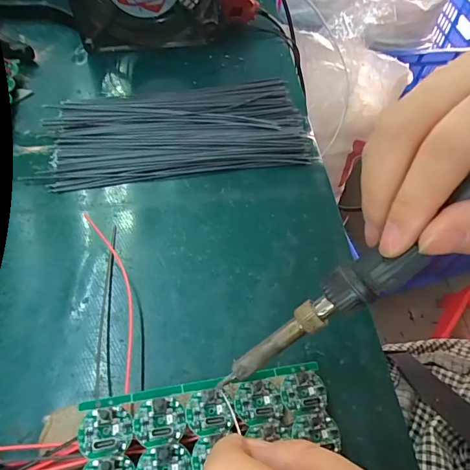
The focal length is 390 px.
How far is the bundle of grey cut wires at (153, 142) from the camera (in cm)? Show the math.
Endpoints: (28, 178), (313, 144)
Actual size ≈ 21.5 cm
Size in the image = sqrt((313 - 28)^2 + (178 - 144)^2) = 287 px
Distance = focal length * actual size / size in the image = 390 * 21.5 / 287 = 29.2 cm
